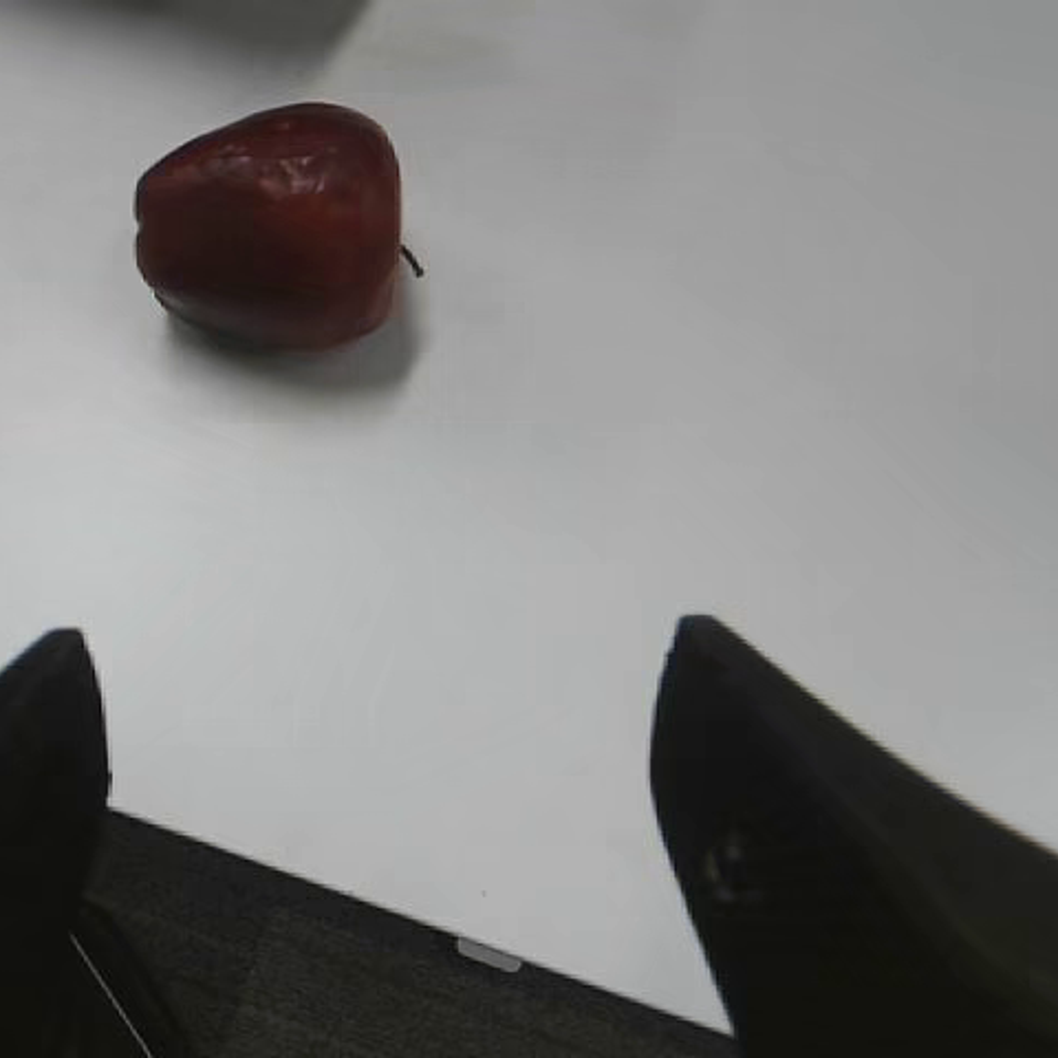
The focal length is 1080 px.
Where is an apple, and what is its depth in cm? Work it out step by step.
Position in the image: (274, 221)
Opposite edges: (140, 272), (401, 206)
Size in pixels = sqrt((401 - 140)^2 + (272 - 206)^2) = 269 px
Actual size: about 7.3 cm
Distance = focal length * actual size / size in pixels = 1080 * 7.3 / 269 = 29.3 cm
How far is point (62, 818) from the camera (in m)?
0.107
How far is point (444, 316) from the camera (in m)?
0.341
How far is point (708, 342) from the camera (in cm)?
34.8
